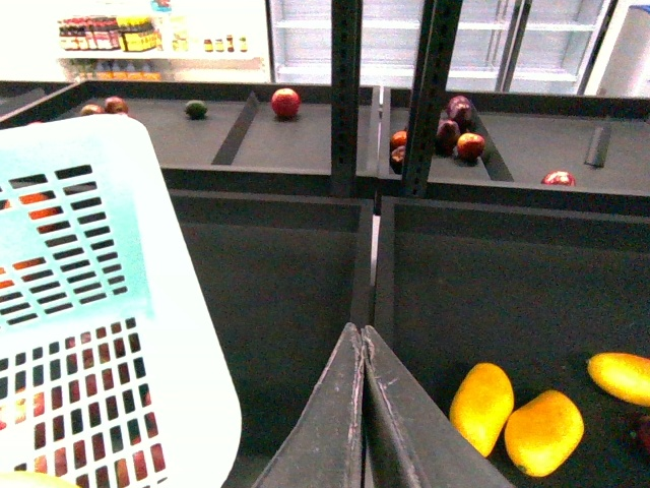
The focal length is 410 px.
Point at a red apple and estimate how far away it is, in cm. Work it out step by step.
Pixel: (285, 101)
Edge pixels: (285, 87), (285, 117)
Apparent size = 117 − 87 = 30 px
True size ≈ 9.3 cm
Distance = focal length × true size / apparent size = 410 × 9.3 / 30 = 127.1 cm
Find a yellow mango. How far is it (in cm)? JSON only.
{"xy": [483, 399], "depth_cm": 48.7}
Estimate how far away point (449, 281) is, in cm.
72.5
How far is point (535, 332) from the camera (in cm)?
63.0
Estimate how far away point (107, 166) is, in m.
0.306
